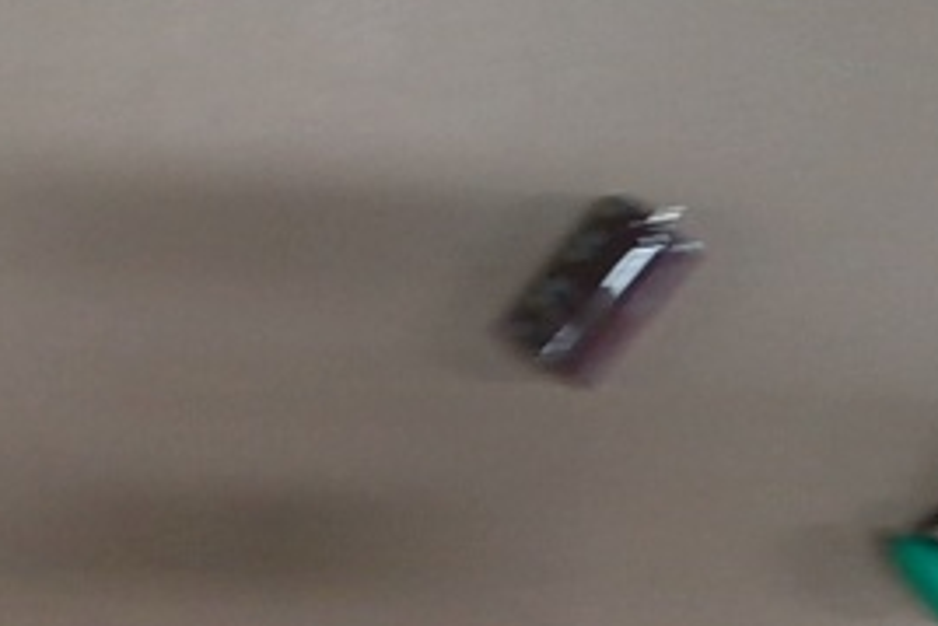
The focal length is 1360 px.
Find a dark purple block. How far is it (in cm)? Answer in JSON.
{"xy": [624, 260], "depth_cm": 38.3}
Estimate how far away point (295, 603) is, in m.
0.437
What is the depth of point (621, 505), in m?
0.426
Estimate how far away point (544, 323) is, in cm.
39.0
